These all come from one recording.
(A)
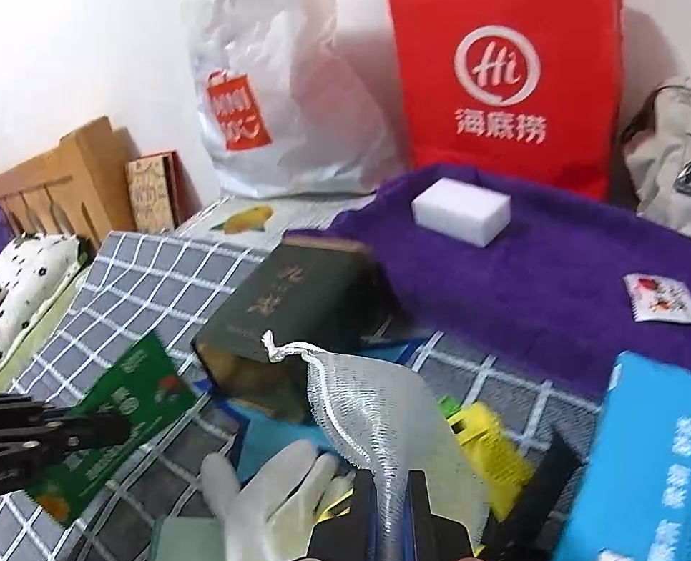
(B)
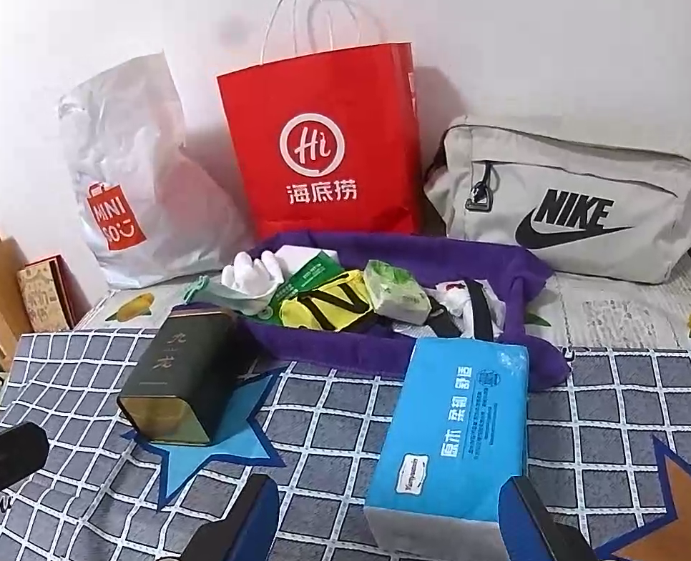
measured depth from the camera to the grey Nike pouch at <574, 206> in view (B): 459 millimeters
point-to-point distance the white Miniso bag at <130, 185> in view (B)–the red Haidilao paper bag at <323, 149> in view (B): 253 millimeters
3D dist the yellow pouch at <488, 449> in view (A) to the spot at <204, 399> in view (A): 204 millimeters
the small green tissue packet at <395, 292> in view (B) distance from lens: 415 millimeters
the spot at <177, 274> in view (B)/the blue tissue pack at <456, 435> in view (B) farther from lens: the spot at <177, 274> in view (B)
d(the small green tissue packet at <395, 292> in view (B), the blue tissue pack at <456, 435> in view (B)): 189 millimeters
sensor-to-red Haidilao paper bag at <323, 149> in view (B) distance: 541 millimeters
